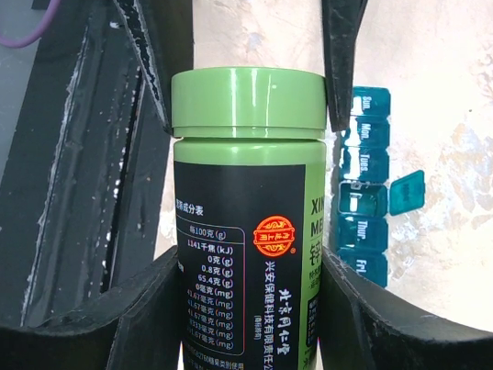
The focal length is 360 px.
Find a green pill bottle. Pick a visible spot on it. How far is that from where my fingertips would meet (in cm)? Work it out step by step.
Where the fingertips would meet: at (250, 253), depth ~ 14.9 cm
Green pill bottle: at (250, 153), depth ~ 9.6 cm
Forward = object depth - fingertip depth = 9.6 - 14.9 = -5.3 cm
Right of the fingertips ~ 0.0 cm
Down from the fingertips ~ -3.3 cm
Total distance = sqrt(forward**2 + right**2 + down**2) = sqrt((-5.3)**2 + 0.0**2 + (-3.3)**2) = 6.2 cm
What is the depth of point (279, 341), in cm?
11.0
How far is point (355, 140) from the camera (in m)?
0.30
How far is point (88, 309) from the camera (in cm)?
8.1
